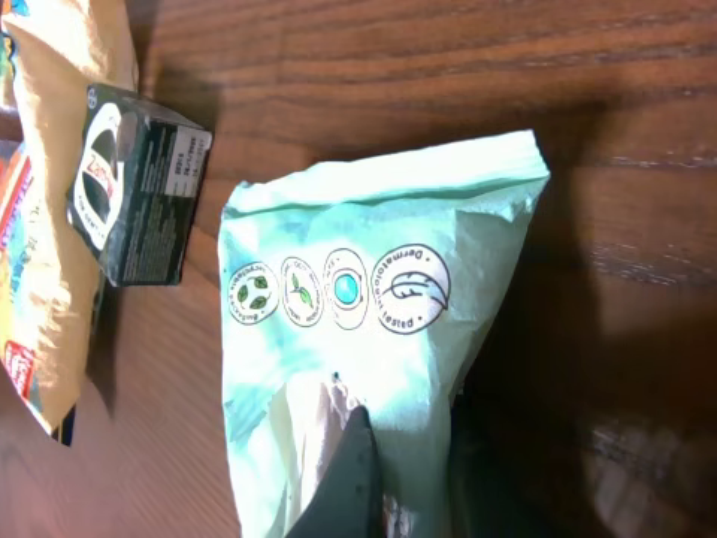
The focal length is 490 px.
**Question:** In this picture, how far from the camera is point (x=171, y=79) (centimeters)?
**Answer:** approx. 20.7 cm

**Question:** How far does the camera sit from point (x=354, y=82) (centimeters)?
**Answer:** approx. 12.6 cm

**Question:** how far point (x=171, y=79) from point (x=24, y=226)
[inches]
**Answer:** approx. 3.8 in

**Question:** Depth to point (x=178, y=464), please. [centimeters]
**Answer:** approx. 19.6 cm

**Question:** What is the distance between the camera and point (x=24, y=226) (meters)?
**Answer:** approx. 0.231 m

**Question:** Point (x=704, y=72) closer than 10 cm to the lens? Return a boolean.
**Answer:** true

